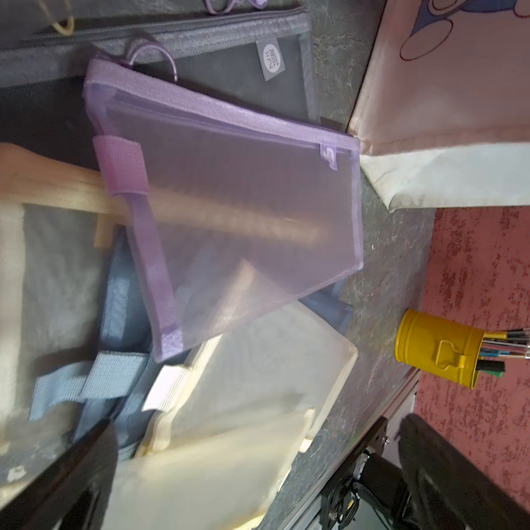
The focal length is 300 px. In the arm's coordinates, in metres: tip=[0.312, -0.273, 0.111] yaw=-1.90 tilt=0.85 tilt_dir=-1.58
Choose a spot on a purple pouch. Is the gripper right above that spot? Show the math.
Purple pouch: at (205, 201)
Where the gripper would land: (147, 349)
Gap right in the image ≈ 0.043 m
Gap up in the image ≈ 0.064 m
Image right, in the arm's axes = (cos(yaw), sin(yaw)) = (cos(-1.90), sin(-1.90)) = (-0.323, -0.946)
Image up, in the arm's axes = (-sin(yaw), cos(yaw)) = (0.946, -0.323)
Move = gap right × image right + gap up × image up = 0.043 × (-0.323, -0.946) + 0.064 × (0.946, -0.323) = (0.047, -0.061) m
New position = tip + move = (0.312, -0.273) + (0.047, -0.061) = (0.359, -0.334) m
Length of the move = √(0.047² + (-0.061)²) = 0.077 m
Lined up (within 0.02 m)? 0.077 ≥ 0.02, so no
